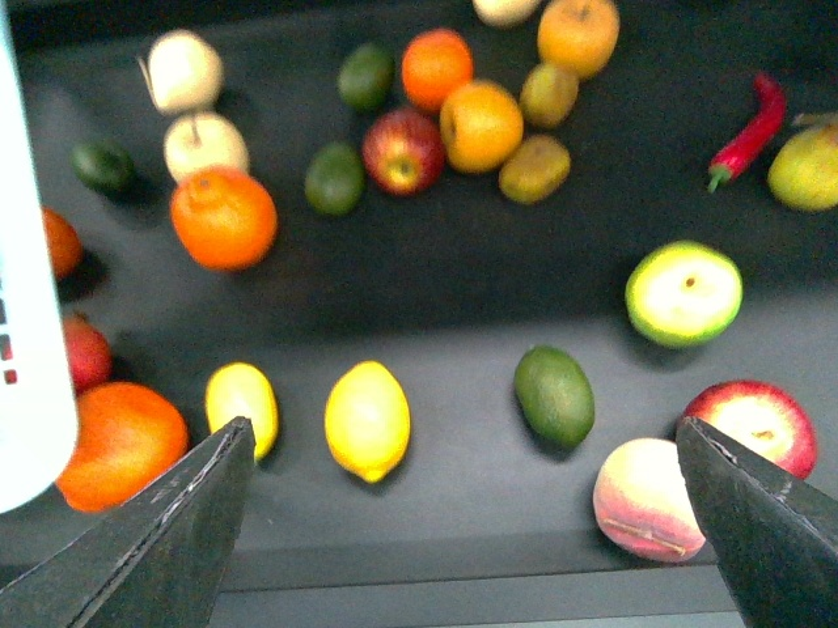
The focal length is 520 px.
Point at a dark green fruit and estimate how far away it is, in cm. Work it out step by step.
Location: (554, 391)
Edges: (530, 348), (579, 445)
Size in the image = √((579 − 530)² + (445 − 348)²) = 109 px
Actual size ≈ 8.4 cm
Depth = focal length × actual size / size in the image = 520 × 8.4 / 109 = 40.1 cm
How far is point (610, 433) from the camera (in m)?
0.416
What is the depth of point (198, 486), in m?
0.078
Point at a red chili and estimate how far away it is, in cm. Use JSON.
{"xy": [746, 130], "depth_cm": 53.0}
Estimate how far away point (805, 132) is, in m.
0.478
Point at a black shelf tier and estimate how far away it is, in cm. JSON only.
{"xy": [460, 302], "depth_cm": 48.7}
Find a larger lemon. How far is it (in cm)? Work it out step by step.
Location: (367, 419)
Edges: (334, 387), (403, 457)
Size in the image = √((403 − 334)² + (457 − 387)²) = 98 px
Actual size ≈ 7.5 cm
Depth = focal length × actual size / size in the image = 520 × 7.5 / 98 = 39.8 cm
